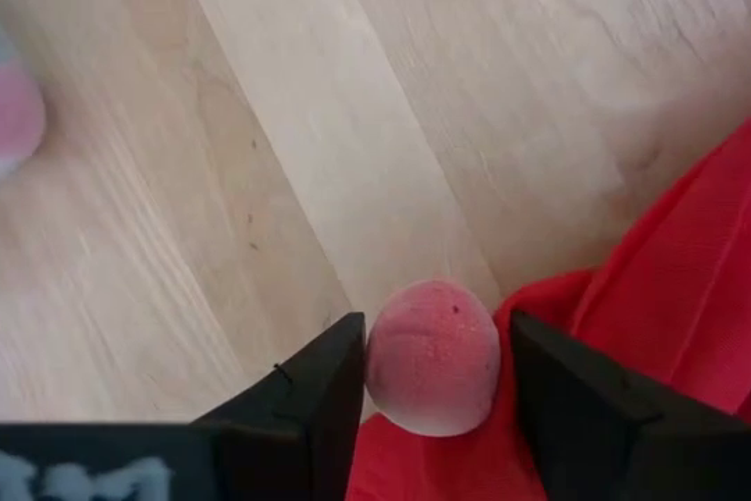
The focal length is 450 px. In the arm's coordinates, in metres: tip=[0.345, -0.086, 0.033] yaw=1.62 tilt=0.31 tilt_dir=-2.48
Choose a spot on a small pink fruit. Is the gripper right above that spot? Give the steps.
Small pink fruit: at (433, 358)
Spot straight below the gripper: (433, 330)
Gap right in the image ≈ 0.002 m
Gap up in the image ≈ -0.002 m
Image right, in the arm's axes = (cos(yaw), sin(yaw)) = (cos(1.62), sin(1.62)) = (-0.049, 0.999)
Image up, in the arm's axes = (-sin(yaw), cos(yaw)) = (-0.999, -0.049)
Move = gap right × image right + gap up × image up = 0.002 × (-0.049, 0.999) + (-0.002) × (-0.999, -0.049) = (0.002, 0.002) m
New position = tip + move = (0.345, -0.086) + (0.002, 0.002) = (0.347, -0.084) m
Distance to move = √(0.002² + 0.002²) = 0.003 m
Lined up (within 0.02 m)? 0.003 < 0.02, so yes
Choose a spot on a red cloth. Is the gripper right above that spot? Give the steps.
Red cloth: at (722, 279)
Spot straight below the gripper: (433, 330)
Gap right in the image ≈ 0.074 m
Gap up in the image ≈ 0.011 m
Image right, in the arm's axes = (cos(yaw), sin(yaw)) = (cos(1.62), sin(1.62)) = (-0.049, 0.999)
Image up, in the arm's axes = (-sin(yaw), cos(yaw)) = (-0.999, -0.049)
Move = gap right × image right + gap up × image up = 0.074 × (-0.049, 0.999) + 0.011 × (-0.999, -0.049) = (-0.015, 0.073) m
New position = tip + move = (0.345, -0.086) + (-0.015, 0.073) = (0.330, -0.013) m
Distance to move = √((-0.015)² + 0.073²) = 0.075 m
Lined up (within 0.02 m)? 0.075 ≥ 0.02, so no
